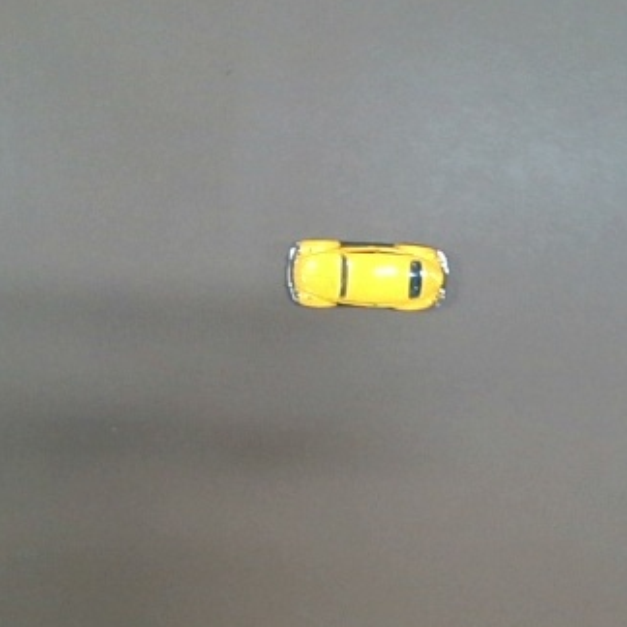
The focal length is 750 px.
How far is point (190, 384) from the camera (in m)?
0.565
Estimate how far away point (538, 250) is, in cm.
53.8
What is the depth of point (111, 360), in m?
0.562
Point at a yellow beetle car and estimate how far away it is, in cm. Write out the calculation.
Location: (331, 273)
Edges: (287, 272), (445, 278)
Size in pixels = √((445 − 287)² + (278 − 272)²) = 158 px
Real size ≈ 11.1 cm
Depth = focal length × real size ÷ size in pixels = 750 × 11.1 ÷ 158 = 52.7 cm
